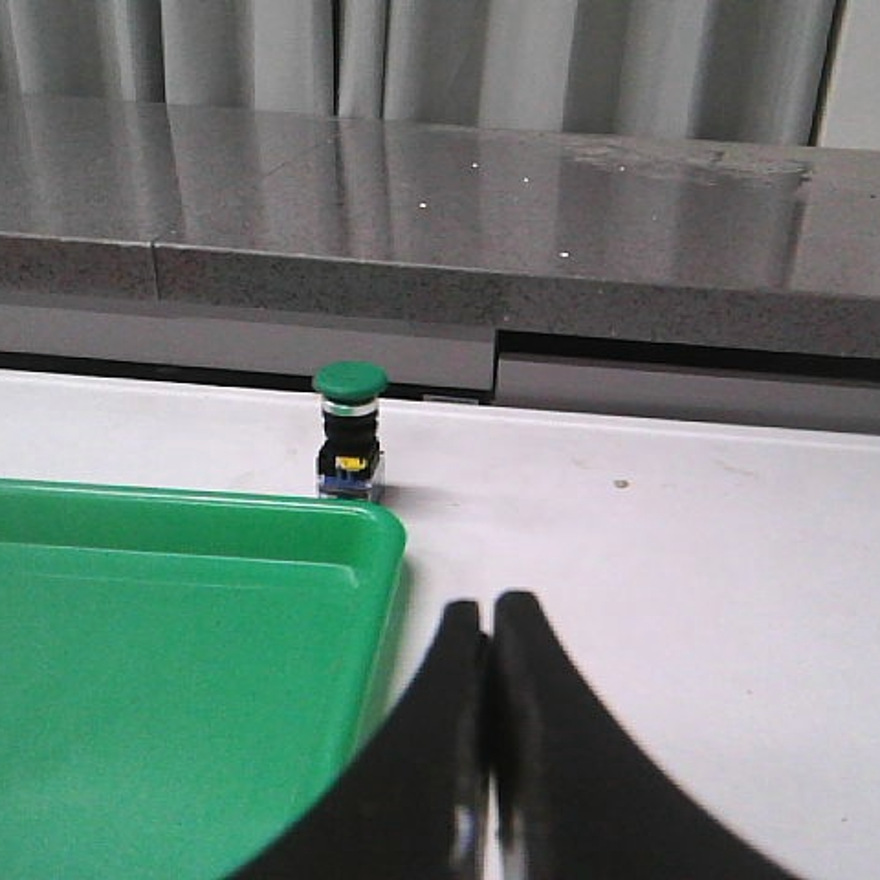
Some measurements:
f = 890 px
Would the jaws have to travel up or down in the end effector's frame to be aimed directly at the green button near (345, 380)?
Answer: down
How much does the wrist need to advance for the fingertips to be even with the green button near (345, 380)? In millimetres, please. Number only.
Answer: 334
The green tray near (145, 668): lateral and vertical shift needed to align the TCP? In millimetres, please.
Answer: 143 left, 156 down
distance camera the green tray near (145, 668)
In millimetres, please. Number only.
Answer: 374
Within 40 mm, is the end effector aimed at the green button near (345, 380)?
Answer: no
